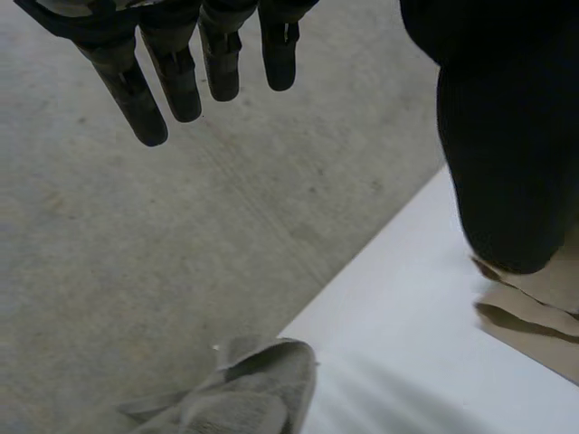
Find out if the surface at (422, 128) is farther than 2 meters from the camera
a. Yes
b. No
b.
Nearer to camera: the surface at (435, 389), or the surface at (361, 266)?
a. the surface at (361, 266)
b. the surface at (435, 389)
b.
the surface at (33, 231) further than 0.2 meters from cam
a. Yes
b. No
a.
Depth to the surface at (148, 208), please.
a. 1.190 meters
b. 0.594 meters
b.
